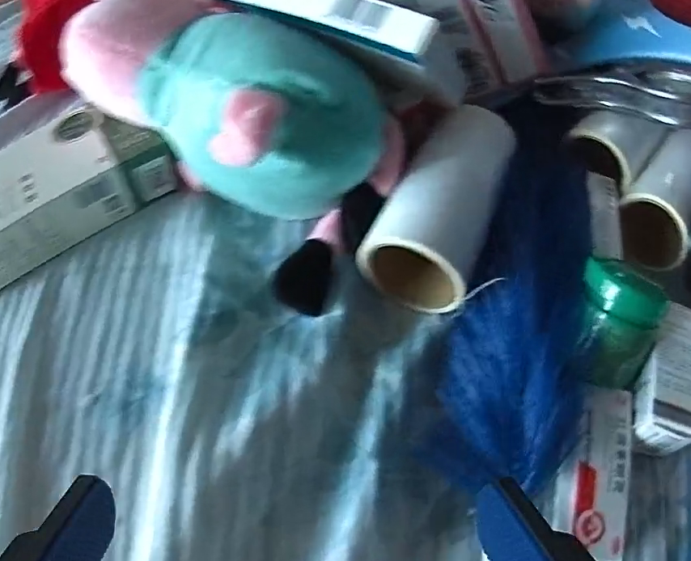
Pick the farther one: the spot at pixel <541, 129> or the spot at pixel <13, 121>. Answer: the spot at pixel <13, 121>
I'd like the distance from the camera to the spot at pixel <432, 349>. In mm, please. Roughly is fine. Answer: about 207 mm
which is nearer, the spot at pixel <220, 418> or the spot at pixel <118, 238> Answer: the spot at pixel <220, 418>
Along the viewing direction, how far away is the spot at pixel <661, 183>, in mm? Roughly is fine. Answer: about 220 mm
In this picture, how far from the camera is the spot at pixel <209, 170>, in mm? Roughly is fine. Answer: about 194 mm
